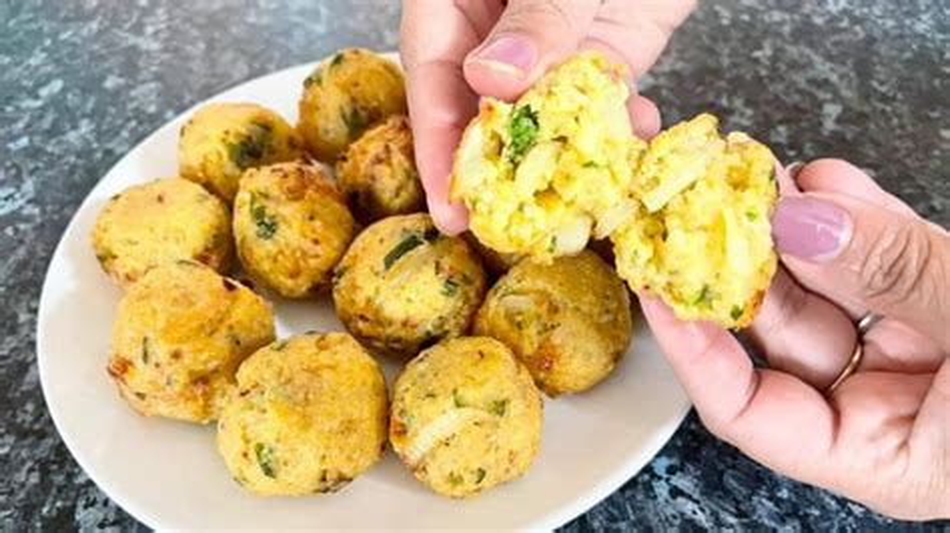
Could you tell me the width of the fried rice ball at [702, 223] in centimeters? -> 3 centimetres
